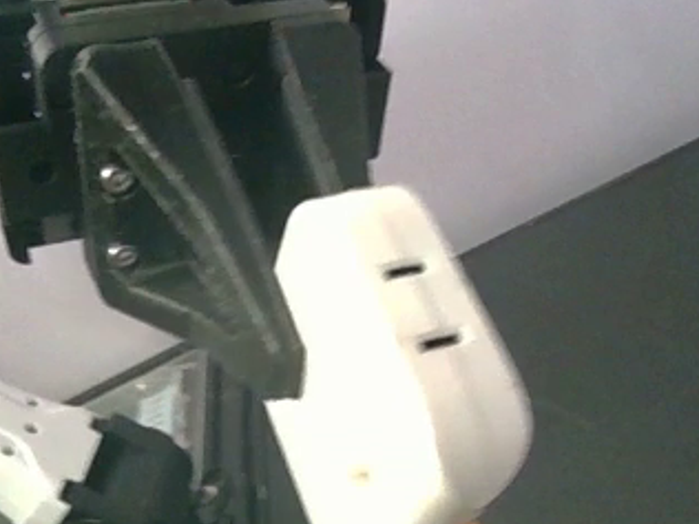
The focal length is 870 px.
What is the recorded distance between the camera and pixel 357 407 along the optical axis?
13.6 cm

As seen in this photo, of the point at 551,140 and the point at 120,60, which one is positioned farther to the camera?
the point at 551,140

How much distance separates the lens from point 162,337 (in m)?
0.82

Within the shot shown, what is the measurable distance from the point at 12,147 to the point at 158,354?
655mm

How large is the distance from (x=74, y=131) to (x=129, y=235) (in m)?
0.03

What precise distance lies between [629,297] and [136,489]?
343mm

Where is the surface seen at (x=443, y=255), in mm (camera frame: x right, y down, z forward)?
(14, -1, 134)

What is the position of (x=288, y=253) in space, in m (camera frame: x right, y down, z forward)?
(-0.011, -0.001, 0.154)

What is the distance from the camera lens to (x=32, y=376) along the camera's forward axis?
83.4 centimetres

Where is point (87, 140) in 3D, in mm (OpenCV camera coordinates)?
(-57, -26, 185)

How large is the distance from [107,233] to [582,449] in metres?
0.39

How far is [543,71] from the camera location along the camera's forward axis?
0.72 metres

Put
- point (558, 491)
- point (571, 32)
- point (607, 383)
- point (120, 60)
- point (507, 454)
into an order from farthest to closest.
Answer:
point (571, 32) → point (607, 383) → point (558, 491) → point (120, 60) → point (507, 454)

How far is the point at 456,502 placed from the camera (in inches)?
4.74

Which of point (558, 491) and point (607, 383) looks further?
point (607, 383)

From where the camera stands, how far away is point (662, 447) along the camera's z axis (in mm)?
491

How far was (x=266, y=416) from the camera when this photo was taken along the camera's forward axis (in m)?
0.68

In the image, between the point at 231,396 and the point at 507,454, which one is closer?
the point at 507,454

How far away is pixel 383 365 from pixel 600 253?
0.54 meters

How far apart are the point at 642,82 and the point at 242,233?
63.3cm

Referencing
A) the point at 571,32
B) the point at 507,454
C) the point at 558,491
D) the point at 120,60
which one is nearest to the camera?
the point at 507,454

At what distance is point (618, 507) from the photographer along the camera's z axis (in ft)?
1.56

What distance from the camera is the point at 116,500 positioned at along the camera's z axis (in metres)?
0.46
